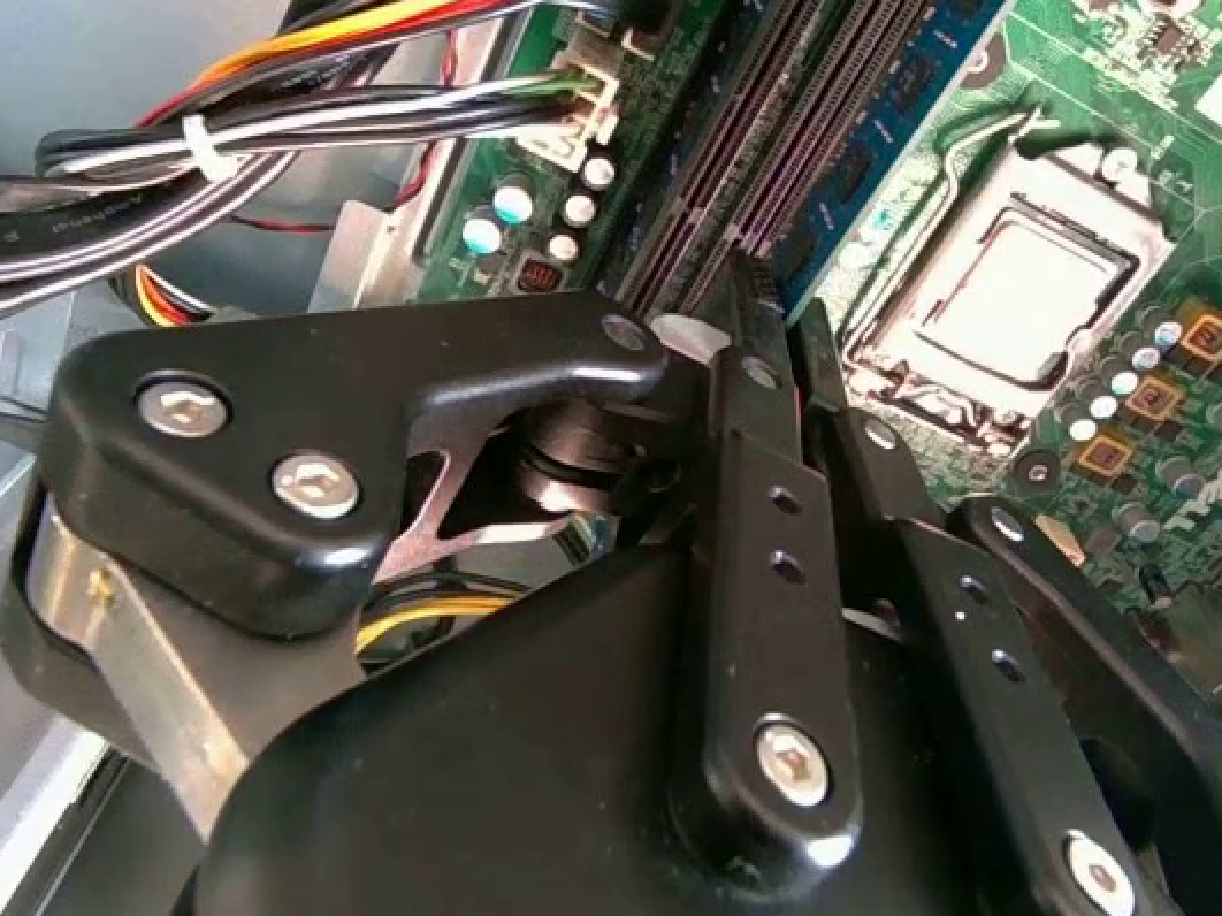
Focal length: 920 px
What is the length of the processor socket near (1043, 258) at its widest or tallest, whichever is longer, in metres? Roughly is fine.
0.07
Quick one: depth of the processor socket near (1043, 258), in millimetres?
193
